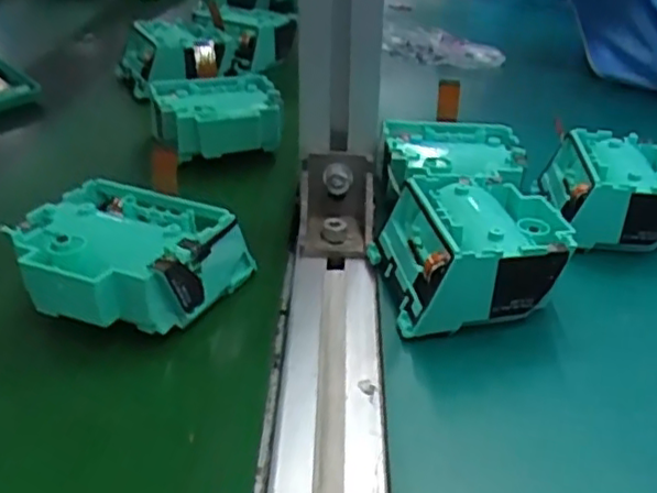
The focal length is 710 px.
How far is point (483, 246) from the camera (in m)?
0.30
